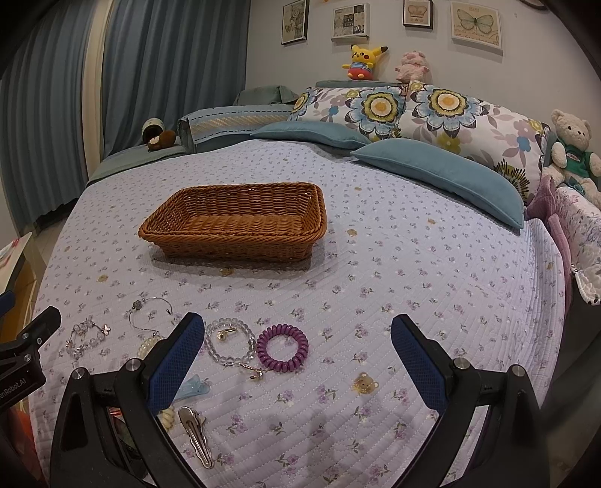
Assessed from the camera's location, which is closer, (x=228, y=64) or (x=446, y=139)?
(x=446, y=139)

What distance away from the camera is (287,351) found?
0.697ft

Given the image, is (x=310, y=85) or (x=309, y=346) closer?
(x=309, y=346)

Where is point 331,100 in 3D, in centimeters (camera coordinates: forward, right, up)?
(102.2, 16.5, 78.7)

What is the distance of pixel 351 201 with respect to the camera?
1.835 ft

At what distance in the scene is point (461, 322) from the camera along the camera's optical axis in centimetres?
22.7

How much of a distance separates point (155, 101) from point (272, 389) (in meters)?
2.503

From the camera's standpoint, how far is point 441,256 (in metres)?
0.371

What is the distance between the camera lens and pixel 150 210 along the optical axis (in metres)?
0.478

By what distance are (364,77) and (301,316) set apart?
54.68 inches

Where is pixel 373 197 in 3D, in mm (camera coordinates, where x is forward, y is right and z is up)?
(565, 191, 136)

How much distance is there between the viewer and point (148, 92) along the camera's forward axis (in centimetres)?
146.8

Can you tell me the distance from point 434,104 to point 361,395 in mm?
1015

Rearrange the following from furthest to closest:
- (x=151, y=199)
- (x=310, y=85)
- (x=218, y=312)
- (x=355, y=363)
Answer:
(x=310, y=85), (x=151, y=199), (x=218, y=312), (x=355, y=363)

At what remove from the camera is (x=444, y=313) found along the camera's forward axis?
243 millimetres

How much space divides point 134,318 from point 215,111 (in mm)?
1250

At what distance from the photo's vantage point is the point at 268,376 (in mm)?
188
